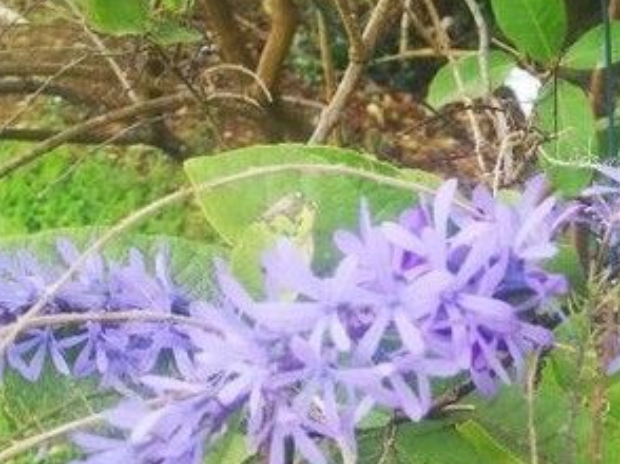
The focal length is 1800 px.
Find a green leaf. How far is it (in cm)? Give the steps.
Pixel: (296, 197)
Endpoints: (201, 205), (437, 182)
Apparent size = √((437 - 201)² + (205 - 182)²) = 237 px
Real size ≈ 11.2 cm
Depth = focal length × real size / apparent size = 1800 × 11.2 / 237 = 85.1 cm
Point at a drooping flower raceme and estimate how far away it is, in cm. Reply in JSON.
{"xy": [306, 368], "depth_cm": 66.2}
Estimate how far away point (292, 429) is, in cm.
66.0
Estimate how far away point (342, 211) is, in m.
0.848
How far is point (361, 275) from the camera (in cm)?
67.5
